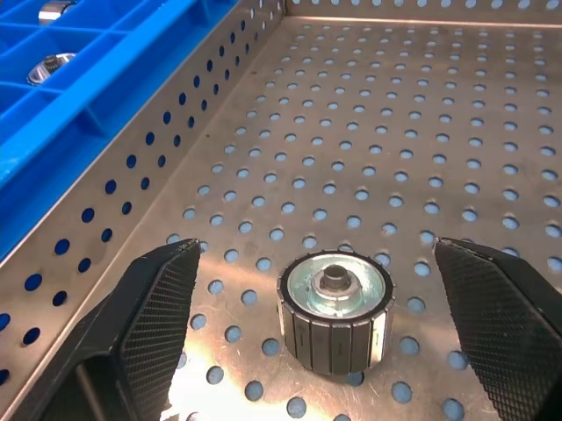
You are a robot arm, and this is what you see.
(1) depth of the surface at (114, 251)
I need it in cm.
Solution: 19
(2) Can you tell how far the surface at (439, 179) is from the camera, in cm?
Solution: 20
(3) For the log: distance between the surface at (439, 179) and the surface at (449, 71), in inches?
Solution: 4
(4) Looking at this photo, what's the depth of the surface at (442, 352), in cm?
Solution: 14
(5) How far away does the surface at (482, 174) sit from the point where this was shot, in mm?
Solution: 197
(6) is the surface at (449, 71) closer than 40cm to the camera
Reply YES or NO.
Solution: YES
